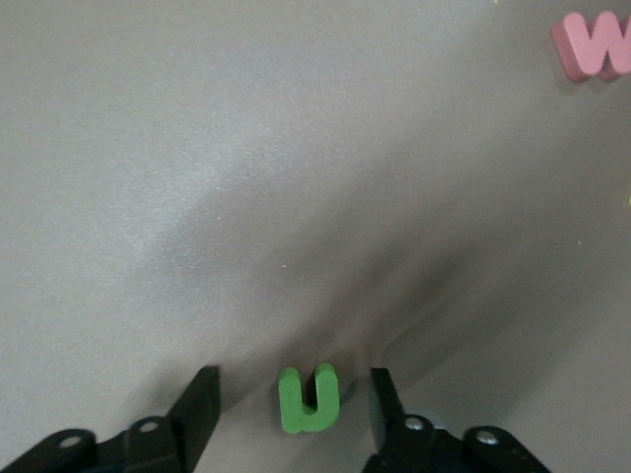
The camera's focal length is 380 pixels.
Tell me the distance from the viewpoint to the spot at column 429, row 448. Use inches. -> 4.0
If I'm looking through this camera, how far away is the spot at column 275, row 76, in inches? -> 5.7
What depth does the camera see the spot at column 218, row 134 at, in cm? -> 14.5
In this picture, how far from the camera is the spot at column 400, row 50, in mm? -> 150
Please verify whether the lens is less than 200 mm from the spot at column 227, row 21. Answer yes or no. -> Yes
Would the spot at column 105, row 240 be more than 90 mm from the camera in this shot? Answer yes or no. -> Yes
